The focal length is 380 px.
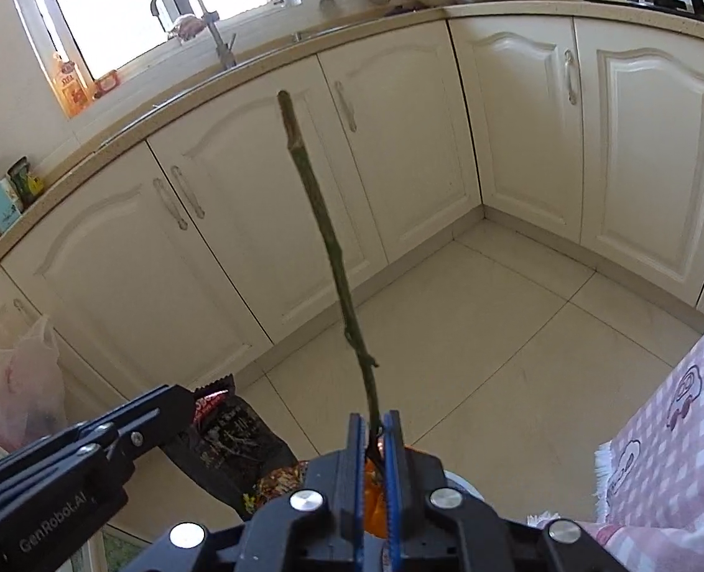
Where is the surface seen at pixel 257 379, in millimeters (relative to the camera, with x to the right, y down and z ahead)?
(-292, 283, 1131)

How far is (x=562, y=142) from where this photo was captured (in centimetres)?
87.0

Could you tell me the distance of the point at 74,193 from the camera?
2.084ft

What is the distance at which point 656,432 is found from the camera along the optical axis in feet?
0.80

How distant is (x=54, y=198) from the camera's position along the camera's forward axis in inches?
24.05

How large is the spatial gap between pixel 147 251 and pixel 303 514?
0.86m

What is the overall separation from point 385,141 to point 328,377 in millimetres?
677

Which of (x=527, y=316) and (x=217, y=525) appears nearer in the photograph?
(x=217, y=525)

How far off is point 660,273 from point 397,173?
79.7cm

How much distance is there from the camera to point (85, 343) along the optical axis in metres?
0.78

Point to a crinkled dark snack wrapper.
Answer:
(232,441)

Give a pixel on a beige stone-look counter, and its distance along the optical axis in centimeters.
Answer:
(339, 37), 79.5 centimeters

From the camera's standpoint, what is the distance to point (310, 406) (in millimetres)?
1001

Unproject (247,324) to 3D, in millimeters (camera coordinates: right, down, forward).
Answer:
(-287, 101, 1020)

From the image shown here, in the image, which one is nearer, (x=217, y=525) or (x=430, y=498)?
(x=430, y=498)

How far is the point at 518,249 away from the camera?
1.21 metres

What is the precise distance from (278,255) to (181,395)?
0.86m

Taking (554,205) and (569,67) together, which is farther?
(554,205)

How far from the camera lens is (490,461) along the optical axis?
73.4 cm
